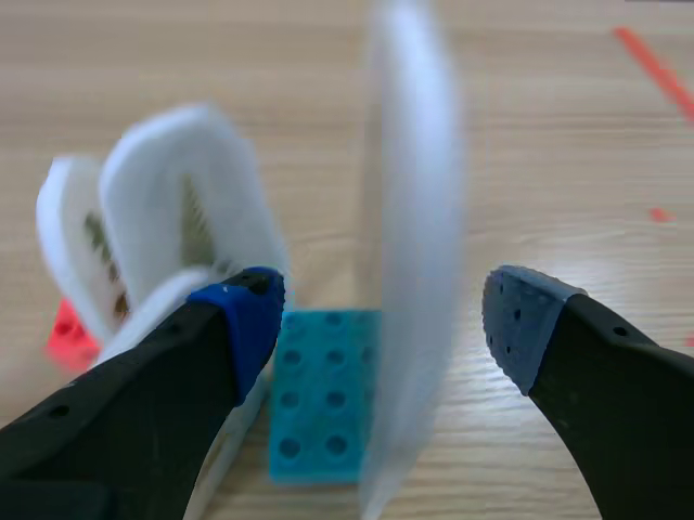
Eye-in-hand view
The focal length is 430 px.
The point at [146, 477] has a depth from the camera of 7.8cm.
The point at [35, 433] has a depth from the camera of 6.2cm.
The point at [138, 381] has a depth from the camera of 7.4cm.
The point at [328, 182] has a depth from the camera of 24.9cm.
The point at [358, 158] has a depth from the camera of 26.3cm.
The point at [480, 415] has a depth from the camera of 17.5cm.
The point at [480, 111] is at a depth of 30.0cm.
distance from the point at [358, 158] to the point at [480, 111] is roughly 10.5cm
